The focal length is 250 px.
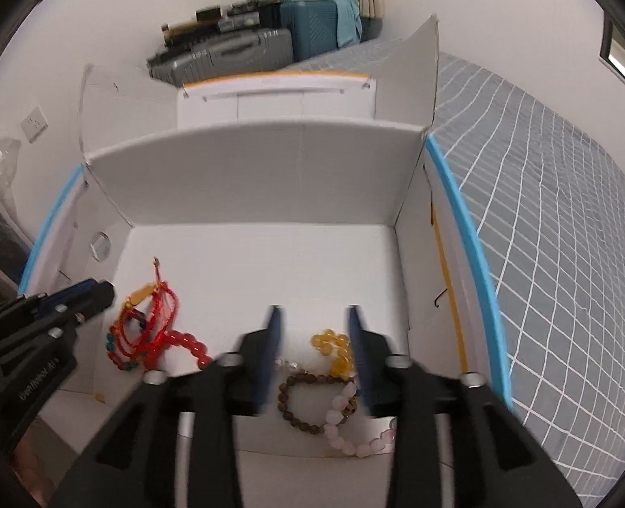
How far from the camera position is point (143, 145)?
16.8 centimetres

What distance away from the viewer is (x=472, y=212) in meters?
0.276

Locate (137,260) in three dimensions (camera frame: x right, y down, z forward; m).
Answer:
(-0.206, 0.007, 0.241)

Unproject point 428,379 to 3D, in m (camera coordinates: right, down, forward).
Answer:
(0.036, 0.040, 0.065)

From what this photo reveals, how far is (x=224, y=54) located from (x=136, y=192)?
0.577 meters

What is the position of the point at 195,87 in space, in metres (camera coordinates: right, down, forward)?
(-0.206, -0.291, 0.331)

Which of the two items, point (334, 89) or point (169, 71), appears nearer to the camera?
point (334, 89)

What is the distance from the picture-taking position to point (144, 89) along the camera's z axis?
240mm

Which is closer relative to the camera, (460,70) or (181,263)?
(181,263)

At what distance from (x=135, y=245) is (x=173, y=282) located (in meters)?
0.090

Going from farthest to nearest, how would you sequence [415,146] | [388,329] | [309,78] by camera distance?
[309,78] → [388,329] → [415,146]

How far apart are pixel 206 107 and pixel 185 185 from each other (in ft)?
0.768

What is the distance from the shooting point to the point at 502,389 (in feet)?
0.237

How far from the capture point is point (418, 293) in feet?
0.606

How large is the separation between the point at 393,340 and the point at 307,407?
0.091 meters

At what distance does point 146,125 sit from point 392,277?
1.261ft

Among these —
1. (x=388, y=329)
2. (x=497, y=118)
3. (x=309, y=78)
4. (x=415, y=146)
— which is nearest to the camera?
(x=415, y=146)

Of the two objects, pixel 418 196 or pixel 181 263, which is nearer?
pixel 418 196

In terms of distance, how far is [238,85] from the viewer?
332 mm

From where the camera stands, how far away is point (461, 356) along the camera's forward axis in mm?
110

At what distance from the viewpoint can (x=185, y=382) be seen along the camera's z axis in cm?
7.0

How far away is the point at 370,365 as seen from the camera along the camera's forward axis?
0.080 meters

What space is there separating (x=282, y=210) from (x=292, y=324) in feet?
0.362
